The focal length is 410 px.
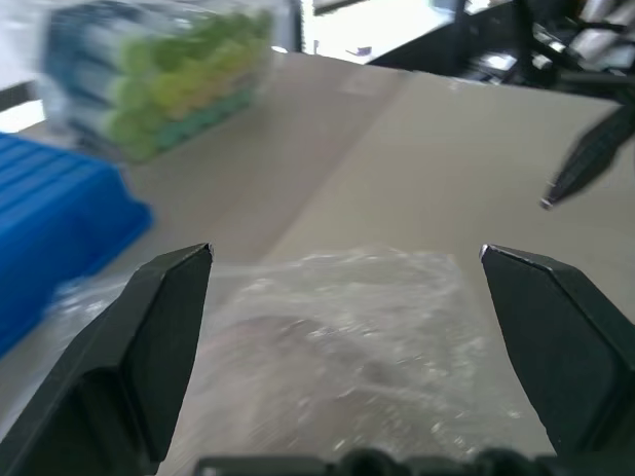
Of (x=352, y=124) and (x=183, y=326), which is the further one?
(x=352, y=124)

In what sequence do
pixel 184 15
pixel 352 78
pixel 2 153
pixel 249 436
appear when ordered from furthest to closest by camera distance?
1. pixel 352 78
2. pixel 184 15
3. pixel 2 153
4. pixel 249 436

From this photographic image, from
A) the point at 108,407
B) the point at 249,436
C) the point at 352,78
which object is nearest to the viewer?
the point at 108,407

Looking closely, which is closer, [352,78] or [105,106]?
[105,106]

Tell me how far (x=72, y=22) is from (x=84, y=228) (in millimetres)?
196

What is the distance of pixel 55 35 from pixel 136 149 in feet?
0.374

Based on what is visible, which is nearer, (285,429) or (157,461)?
(157,461)

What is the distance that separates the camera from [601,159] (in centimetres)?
18.7

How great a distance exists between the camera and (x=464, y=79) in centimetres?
56.1

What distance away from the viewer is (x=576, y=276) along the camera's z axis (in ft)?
0.249

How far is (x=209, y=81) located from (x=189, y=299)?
428 mm

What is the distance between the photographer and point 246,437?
0.204 m

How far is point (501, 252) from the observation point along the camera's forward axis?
0.096 m

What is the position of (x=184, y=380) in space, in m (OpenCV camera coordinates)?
(-0.027, 0.029, 0.080)

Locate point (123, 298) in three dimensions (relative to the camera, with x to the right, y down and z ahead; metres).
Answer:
(-0.033, 0.010, 0.069)

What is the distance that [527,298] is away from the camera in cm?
8.3

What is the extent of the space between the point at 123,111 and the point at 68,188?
0.147m

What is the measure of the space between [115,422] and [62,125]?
38.4 cm

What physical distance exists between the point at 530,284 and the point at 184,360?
72mm

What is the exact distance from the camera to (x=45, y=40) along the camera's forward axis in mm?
336

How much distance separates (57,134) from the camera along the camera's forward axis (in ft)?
1.205

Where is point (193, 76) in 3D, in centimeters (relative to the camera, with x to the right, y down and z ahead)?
(-13.4, -17.5, 43.4)

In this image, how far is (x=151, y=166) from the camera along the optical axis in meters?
0.398
